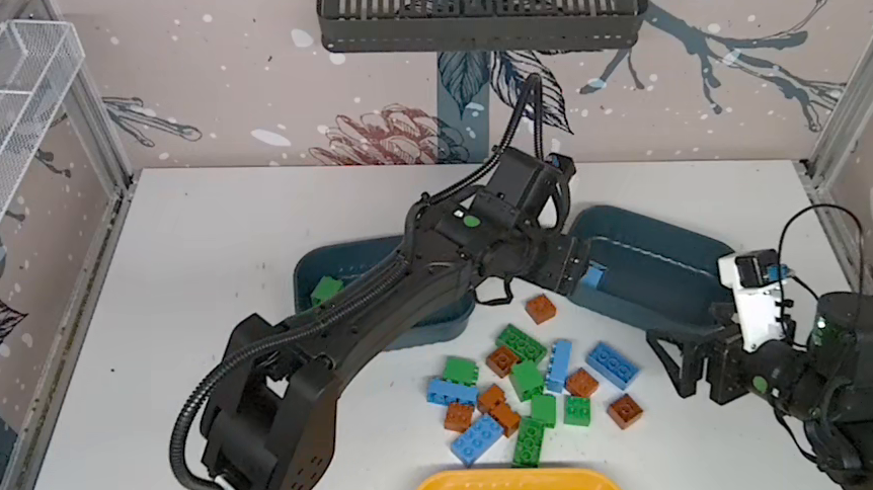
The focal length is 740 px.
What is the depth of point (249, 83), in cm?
117.0
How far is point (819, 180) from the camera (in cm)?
128.5
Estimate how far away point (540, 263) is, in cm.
81.6
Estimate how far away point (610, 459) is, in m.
0.919
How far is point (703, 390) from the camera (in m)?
0.722
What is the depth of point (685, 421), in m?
0.950
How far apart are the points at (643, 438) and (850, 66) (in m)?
0.681
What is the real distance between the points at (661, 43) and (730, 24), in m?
0.103
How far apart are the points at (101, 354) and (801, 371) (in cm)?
87.5
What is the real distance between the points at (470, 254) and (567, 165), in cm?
24.1
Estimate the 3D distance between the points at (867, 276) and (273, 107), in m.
0.987
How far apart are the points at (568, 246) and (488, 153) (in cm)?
48.8
